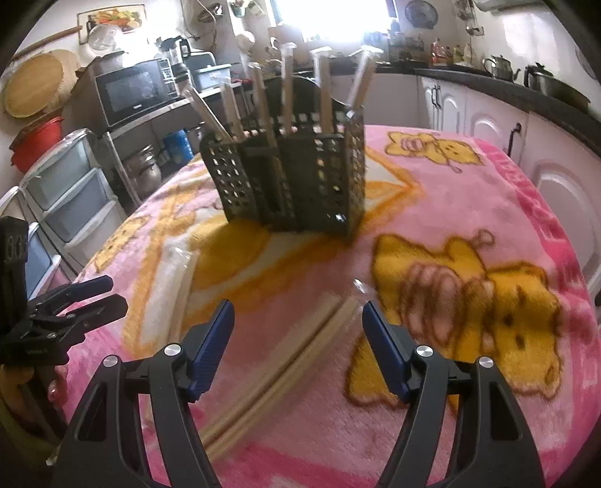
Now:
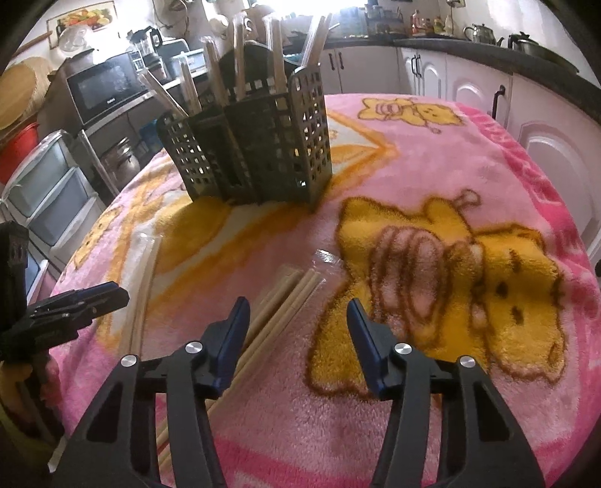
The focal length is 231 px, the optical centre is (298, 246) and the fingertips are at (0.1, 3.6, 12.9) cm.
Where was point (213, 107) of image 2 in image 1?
[259, 135]
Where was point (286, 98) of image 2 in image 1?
[339, 142]
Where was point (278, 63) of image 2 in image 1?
[326, 101]
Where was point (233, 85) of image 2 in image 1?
[278, 115]
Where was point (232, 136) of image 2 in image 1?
[280, 168]
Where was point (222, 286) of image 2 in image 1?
[264, 309]
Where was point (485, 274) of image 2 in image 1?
[495, 307]
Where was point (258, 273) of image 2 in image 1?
[301, 299]
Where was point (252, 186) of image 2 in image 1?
[294, 217]
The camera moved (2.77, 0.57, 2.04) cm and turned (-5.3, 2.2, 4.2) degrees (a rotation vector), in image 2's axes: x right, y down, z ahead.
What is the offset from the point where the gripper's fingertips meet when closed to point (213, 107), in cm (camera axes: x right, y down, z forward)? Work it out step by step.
In image 1: (259, 135)
Lens distortion: too large to triangulate
Estimated depth ~ 19.8 cm
Right of the camera ~ -8.9 cm
Down from the camera ~ -14.6 cm
Offset = (right, down, depth) - fingertips = (-8.9, -14.6, 19.8) - (0.1, 3.6, 12.9) = (-9.0, -18.2, 6.9) cm
Would the fingertips close on that exact spot? no
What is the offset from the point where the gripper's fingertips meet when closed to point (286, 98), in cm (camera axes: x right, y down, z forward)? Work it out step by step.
In image 1: (339, 142)
Lens distortion: too large to triangulate
Estimated depth ~ 13.9 cm
Right of the camera ~ -0.8 cm
Down from the camera ~ -10.5 cm
Offset = (right, down, depth) - fingertips = (-0.8, -10.5, 13.9) - (0.1, 3.6, 12.9) = (-0.9, -14.1, 1.0) cm
Would the fingertips close on that exact spot? no
